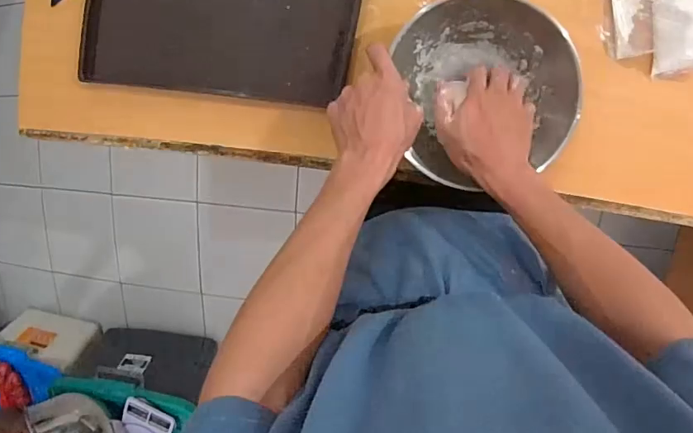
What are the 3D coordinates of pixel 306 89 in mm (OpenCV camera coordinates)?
(-52, -151, 598)

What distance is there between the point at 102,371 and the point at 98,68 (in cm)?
94.4

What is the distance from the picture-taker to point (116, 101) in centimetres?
62.4

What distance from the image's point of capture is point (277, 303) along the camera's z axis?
392mm

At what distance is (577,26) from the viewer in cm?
56.1

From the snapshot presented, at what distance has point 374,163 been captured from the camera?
476 mm

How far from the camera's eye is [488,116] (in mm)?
509

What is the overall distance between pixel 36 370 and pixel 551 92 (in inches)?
59.46

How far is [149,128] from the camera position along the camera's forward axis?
63.7cm

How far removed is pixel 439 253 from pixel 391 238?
0.06m

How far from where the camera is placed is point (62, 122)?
2.096 ft

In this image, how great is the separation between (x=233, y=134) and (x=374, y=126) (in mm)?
225

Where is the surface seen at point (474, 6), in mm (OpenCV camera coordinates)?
(138, -244, 536)

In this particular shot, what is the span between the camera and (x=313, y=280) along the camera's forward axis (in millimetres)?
406

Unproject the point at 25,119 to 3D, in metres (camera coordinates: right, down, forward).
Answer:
(-0.494, -0.147, 0.647)

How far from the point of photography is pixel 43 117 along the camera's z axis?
0.64m

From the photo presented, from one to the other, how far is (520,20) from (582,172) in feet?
0.74
